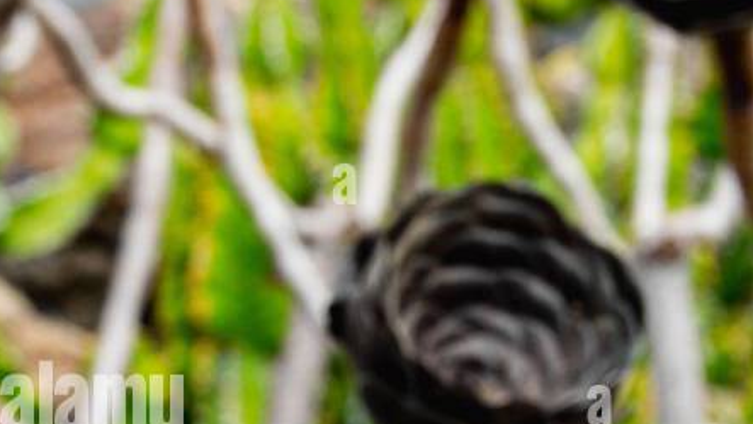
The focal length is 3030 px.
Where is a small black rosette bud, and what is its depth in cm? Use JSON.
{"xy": [488, 329], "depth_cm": 65.0}
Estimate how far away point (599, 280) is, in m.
0.66
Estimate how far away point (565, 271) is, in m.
0.66
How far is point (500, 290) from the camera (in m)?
0.66
